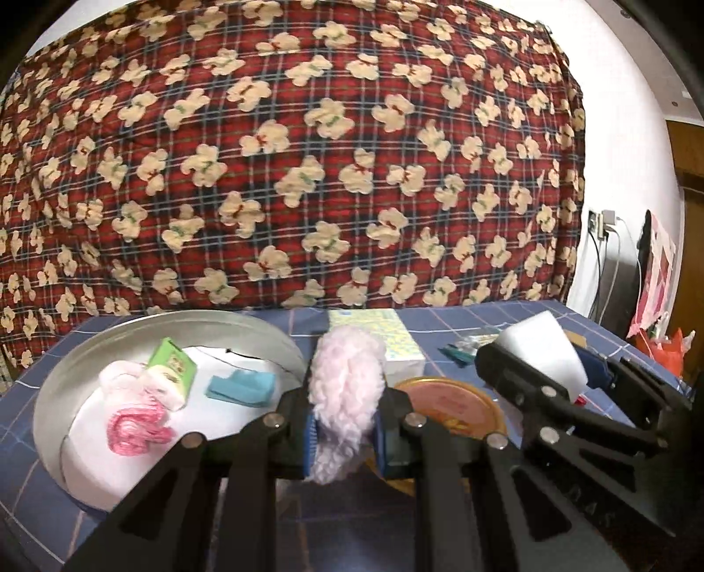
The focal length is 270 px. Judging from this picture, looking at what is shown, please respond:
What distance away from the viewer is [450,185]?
0.445 metres

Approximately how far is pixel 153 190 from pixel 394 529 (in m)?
0.515

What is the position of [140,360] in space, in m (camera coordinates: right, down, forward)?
(-0.257, 0.074, 0.262)

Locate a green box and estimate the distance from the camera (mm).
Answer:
(172,365), 220 mm

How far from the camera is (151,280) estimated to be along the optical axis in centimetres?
39.1

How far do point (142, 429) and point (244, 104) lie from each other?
437mm

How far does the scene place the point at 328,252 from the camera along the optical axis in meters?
0.444

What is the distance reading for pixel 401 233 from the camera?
461 mm

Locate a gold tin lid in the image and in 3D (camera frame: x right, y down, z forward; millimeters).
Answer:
(453,409), at (81, 80, 177)

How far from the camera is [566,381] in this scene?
10.2 cm

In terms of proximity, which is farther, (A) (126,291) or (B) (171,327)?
(A) (126,291)

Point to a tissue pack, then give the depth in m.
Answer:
[396, 339], 0.280 m

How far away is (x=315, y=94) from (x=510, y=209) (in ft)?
1.527

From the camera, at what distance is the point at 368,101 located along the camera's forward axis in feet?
1.151

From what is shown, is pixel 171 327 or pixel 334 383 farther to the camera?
pixel 171 327

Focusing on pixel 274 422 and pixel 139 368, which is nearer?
pixel 274 422

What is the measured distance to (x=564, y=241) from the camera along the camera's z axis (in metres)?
0.541

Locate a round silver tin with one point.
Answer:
(57,387)

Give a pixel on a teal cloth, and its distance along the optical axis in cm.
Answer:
[242, 385], 22.3 cm

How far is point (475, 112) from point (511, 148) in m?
0.126

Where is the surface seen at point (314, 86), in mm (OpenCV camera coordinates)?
(-47, -344, 328)

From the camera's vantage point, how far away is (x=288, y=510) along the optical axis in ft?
0.462

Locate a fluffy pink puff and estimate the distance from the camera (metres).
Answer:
(346, 387), 0.090 metres
